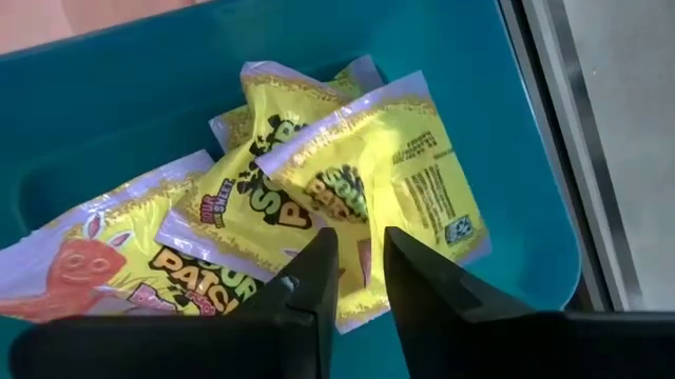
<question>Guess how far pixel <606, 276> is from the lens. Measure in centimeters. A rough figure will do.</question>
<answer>The depth of pixel <606, 276> is 19 cm.</answer>
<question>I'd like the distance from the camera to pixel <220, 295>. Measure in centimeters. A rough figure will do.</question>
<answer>Pixel <220, 295> is at a depth of 11 cm.</answer>
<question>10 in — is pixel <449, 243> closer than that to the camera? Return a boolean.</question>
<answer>True</answer>
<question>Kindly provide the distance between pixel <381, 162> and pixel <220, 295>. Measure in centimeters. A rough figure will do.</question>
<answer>The real-world distance between pixel <381, 162> and pixel <220, 295> is approximately 7 cm.</answer>
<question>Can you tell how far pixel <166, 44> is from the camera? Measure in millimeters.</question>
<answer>The camera is separated from pixel <166, 44> by 98 mm.</answer>
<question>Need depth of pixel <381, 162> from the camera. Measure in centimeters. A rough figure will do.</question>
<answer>Pixel <381, 162> lies at roughly 13 cm from the camera.</answer>
